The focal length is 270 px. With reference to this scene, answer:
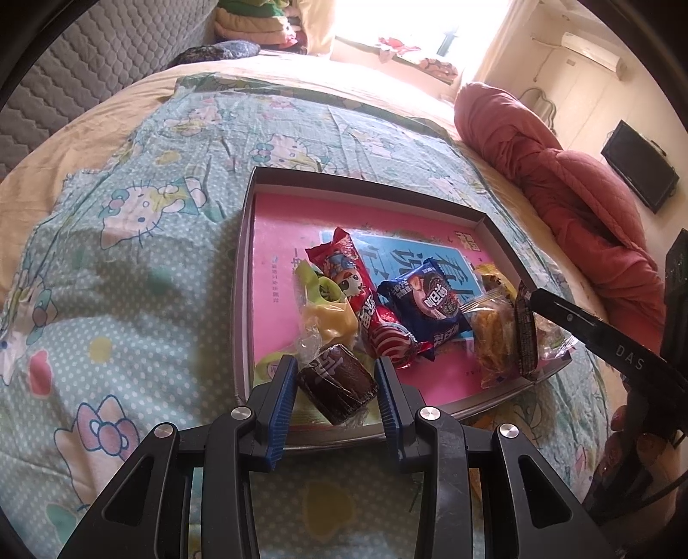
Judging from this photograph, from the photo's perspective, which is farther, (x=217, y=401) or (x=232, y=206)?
(x=232, y=206)

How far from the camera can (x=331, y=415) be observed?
10.1cm

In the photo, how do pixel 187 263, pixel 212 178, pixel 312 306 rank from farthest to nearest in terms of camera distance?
pixel 212 178, pixel 187 263, pixel 312 306

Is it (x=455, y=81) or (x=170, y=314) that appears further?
(x=455, y=81)

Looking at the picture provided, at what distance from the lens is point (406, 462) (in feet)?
0.203

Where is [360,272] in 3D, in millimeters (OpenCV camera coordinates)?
(14, -15, 175)

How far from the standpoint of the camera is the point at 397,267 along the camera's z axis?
0.231 m

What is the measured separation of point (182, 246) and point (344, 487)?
0.621 ft

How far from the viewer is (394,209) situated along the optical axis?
0.285 meters

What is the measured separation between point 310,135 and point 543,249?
1.659ft

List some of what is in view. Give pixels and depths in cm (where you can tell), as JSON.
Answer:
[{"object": "blue biscuit pack", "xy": [430, 301], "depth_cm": 17.8}, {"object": "yellow-green candy", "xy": [327, 314], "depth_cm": 13.6}, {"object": "brown wrapped cake", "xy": [338, 383], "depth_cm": 10.2}, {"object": "Hello Kitty sheet", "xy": [142, 258], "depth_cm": 14.8}, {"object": "red snack pack", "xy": [366, 301], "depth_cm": 16.3}, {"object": "red quilt", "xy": [581, 207]}]

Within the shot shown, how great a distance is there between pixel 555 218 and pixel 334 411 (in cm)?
80.7

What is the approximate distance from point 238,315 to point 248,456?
0.086 metres

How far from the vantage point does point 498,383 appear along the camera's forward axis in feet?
0.544

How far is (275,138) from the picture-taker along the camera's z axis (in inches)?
12.41

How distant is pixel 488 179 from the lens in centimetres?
54.5

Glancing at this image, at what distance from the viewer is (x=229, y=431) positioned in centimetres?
6.6

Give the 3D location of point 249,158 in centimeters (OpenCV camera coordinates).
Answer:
(-10.6, -16.1, 27.1)
